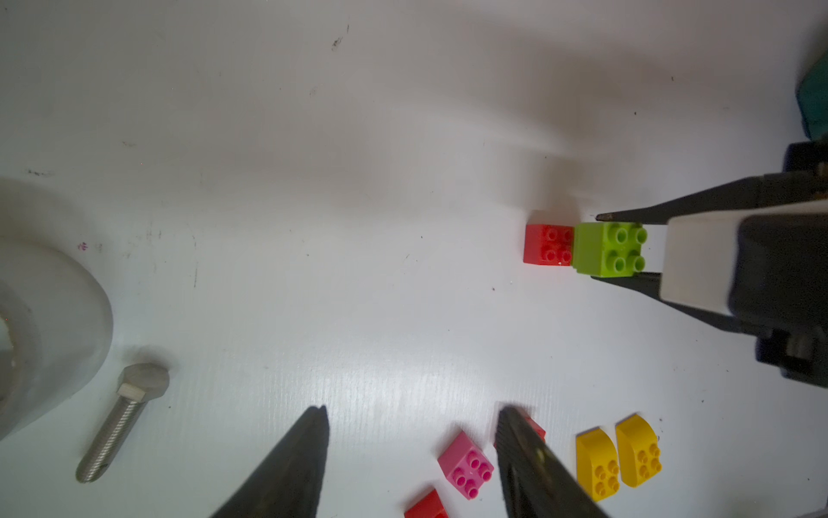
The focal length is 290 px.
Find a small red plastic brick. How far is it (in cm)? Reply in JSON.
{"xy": [547, 245], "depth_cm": 24.2}
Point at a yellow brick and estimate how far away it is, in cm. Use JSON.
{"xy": [596, 452], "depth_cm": 27.7}
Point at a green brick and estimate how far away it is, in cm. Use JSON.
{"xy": [608, 243], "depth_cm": 21.3}
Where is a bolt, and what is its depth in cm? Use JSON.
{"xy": [145, 378], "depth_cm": 16.9}
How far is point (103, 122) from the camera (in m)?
0.166
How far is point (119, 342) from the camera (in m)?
0.175
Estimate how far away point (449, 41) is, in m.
0.222
